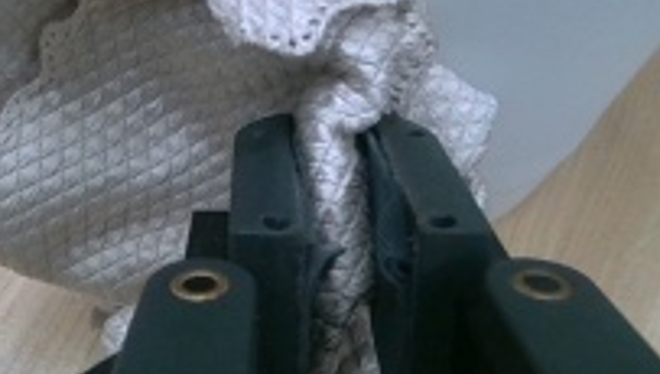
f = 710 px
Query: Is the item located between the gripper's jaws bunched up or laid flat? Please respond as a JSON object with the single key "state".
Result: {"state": "bunched up"}
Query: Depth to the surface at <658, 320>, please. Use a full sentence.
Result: The picture puts the surface at <658, 320> at a depth of 16.7 cm.
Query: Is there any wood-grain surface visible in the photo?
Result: Yes, there is.
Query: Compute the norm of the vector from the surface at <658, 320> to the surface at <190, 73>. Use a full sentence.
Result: The actual distance between the surface at <658, 320> and the surface at <190, 73> is close to 12.4 cm.
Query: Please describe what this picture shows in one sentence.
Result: The picture shows a dark gripper with a pale, quilted cloth pinched between its jaws, above a light wood-grain surface with a smooth grey area at the upper right.
